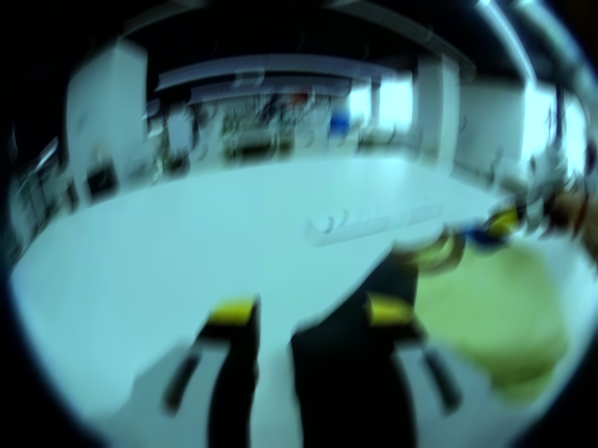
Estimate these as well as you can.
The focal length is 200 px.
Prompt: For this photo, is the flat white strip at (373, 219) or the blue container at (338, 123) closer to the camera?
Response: the flat white strip

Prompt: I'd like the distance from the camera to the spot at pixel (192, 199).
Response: 18 inches

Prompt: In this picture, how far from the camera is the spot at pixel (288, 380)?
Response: 4 inches

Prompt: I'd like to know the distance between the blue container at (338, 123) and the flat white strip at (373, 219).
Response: 90 inches

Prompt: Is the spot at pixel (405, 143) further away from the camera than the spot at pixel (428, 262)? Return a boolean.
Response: true

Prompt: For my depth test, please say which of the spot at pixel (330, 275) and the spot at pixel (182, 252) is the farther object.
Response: the spot at pixel (182, 252)

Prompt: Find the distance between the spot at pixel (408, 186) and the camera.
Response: 19 inches

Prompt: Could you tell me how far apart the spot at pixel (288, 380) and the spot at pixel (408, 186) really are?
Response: 20 inches

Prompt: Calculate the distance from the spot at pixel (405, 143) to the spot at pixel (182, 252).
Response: 107 inches

